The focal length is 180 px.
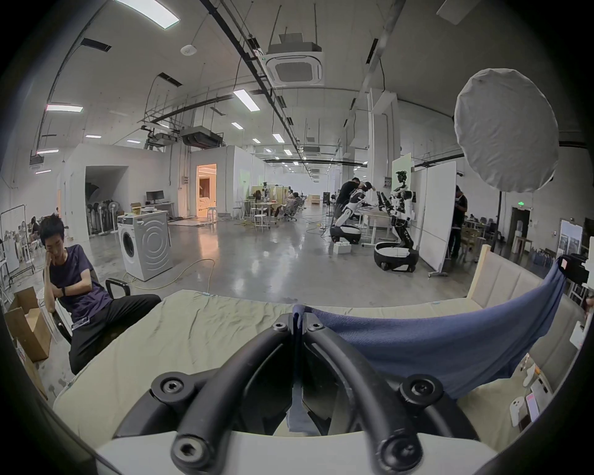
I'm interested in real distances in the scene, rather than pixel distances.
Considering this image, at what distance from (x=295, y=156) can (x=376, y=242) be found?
533.9 cm

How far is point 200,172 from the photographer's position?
20.820ft

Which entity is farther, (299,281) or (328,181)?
(328,181)

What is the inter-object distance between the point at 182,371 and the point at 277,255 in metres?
2.65

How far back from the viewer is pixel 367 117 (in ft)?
17.14

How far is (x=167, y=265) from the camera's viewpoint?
80.59 inches

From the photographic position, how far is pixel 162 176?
554.1 centimetres

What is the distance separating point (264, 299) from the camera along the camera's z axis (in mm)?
1750

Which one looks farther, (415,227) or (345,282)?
(415,227)

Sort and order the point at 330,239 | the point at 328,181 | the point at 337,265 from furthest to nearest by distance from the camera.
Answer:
the point at 328,181 → the point at 330,239 → the point at 337,265

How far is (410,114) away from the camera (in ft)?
15.38

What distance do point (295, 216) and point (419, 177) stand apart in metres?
4.58

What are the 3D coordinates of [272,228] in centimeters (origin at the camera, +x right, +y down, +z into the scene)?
(-74.7, -30.7, 518.2)

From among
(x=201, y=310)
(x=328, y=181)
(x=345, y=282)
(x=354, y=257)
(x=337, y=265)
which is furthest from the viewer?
(x=328, y=181)

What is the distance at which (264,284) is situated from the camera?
204.7 cm

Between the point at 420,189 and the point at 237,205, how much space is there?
20.000ft

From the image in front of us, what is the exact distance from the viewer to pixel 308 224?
18.922 feet

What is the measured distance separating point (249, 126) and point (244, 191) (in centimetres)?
287.9

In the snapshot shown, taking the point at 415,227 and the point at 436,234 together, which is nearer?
the point at 436,234

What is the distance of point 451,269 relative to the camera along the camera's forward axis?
238.5cm

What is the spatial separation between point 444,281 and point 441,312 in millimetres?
1902

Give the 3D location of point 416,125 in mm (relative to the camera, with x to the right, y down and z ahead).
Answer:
(4674, -4436, 4901)

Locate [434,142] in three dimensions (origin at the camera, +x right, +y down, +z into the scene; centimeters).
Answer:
(565.3, -395.7, 511.4)
